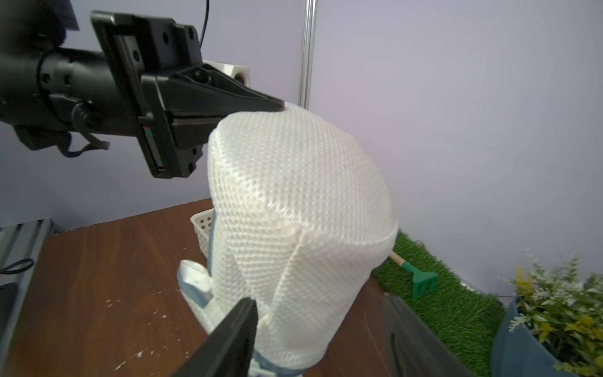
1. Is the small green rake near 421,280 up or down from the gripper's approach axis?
Down.
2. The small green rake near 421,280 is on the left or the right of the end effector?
Right.
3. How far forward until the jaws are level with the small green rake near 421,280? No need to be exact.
25cm.
